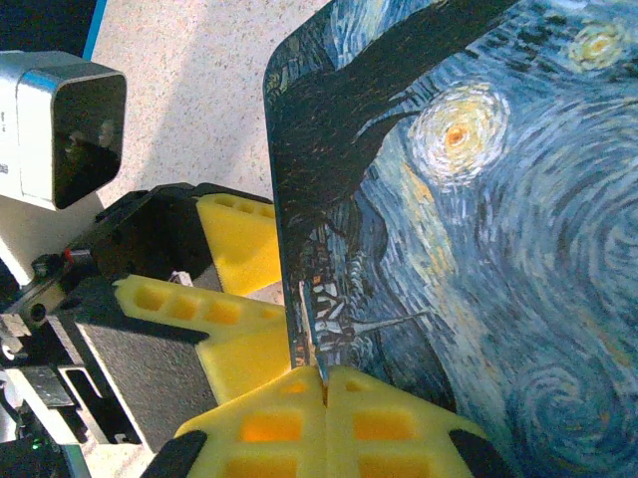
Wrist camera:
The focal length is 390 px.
<question>distance from camera to the tin @ <478, 199>? Reply in plain English.</question>
<answer>It's about 82 millimetres away.</answer>
<question>distance from camera to the surface at <403, 411>? Reply in plain English.</question>
<answer>It's about 71 millimetres away.</answer>
<question>distance from camera to the surface at <372, 254>? Reply in plain English.</question>
<answer>It's about 98 millimetres away.</answer>
<question>distance from camera to the surface at <76, 414>? Reply in plain English.</question>
<answer>It's about 138 millimetres away.</answer>
<question>distance from camera to the surface at <494, 381>? Reply in plain English.</question>
<answer>It's about 75 millimetres away.</answer>
<question>distance from camera to the surface at <241, 186>? Reply in plain English.</question>
<answer>It's about 261 millimetres away.</answer>
<question>depth from camera for the surface at <445, 351>
Reply in plain English.</question>
<answer>The depth is 83 millimetres.</answer>
<question>depth from camera for the surface at <499, 30>
Reply in plain English.</question>
<answer>I'd estimate 84 millimetres.</answer>
